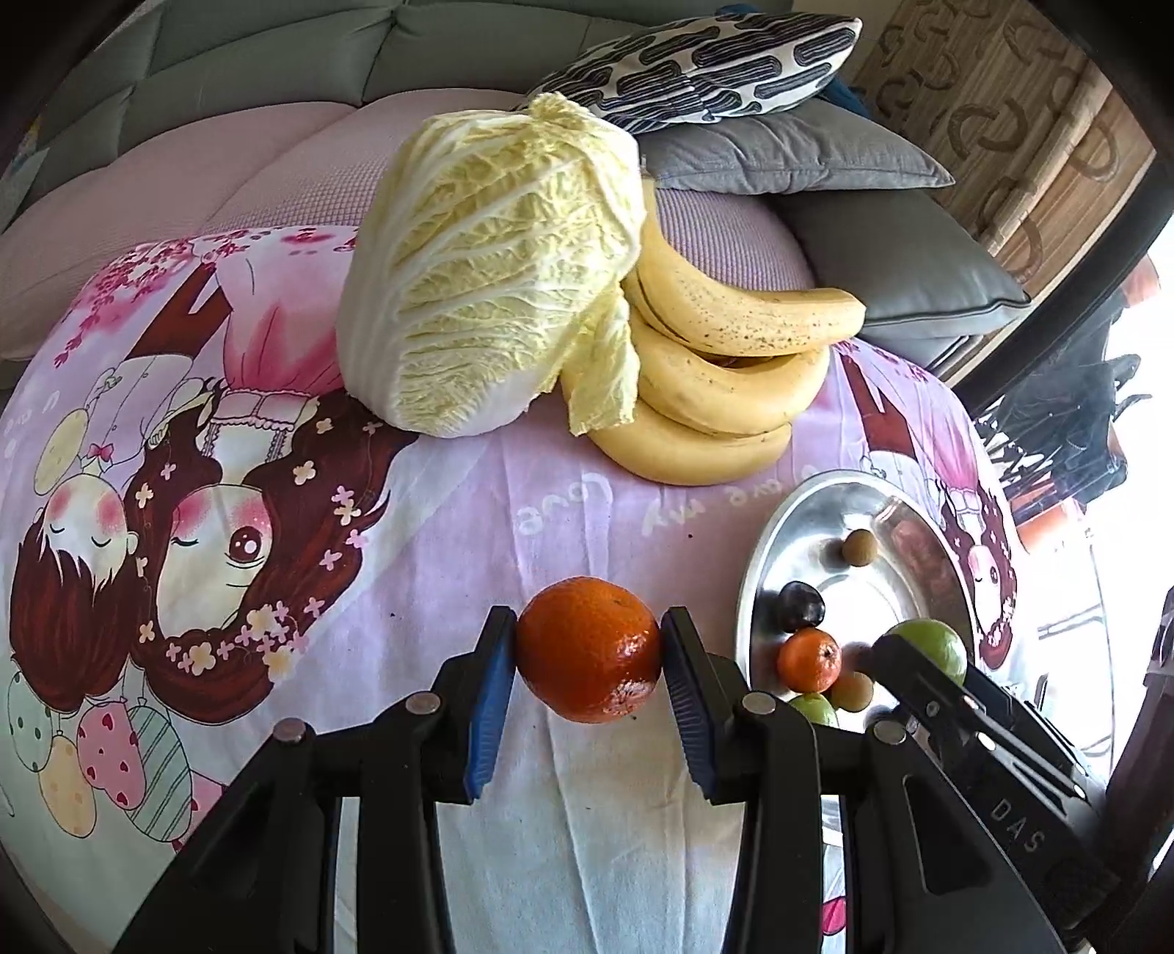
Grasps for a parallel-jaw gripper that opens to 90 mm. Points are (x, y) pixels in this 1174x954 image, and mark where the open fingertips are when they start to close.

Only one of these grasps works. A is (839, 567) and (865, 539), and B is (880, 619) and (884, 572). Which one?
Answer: A

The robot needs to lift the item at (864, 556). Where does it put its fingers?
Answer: [[822, 525], [881, 577]]

